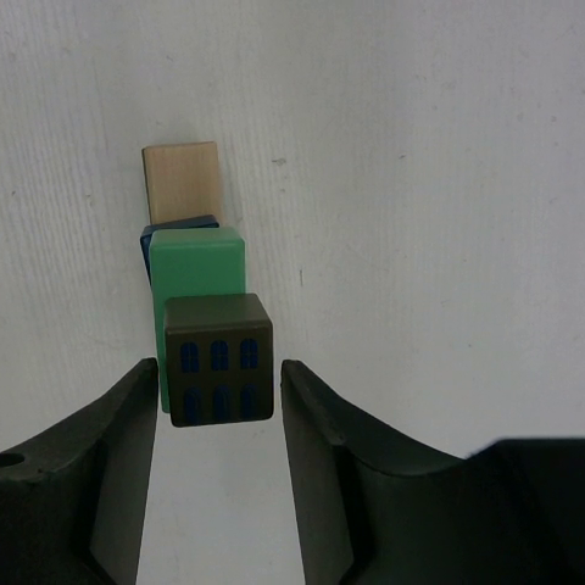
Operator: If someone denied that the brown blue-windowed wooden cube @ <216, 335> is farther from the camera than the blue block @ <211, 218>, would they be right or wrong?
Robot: Right.
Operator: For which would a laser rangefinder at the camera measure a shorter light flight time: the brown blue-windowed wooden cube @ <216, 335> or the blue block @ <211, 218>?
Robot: The brown blue-windowed wooden cube.
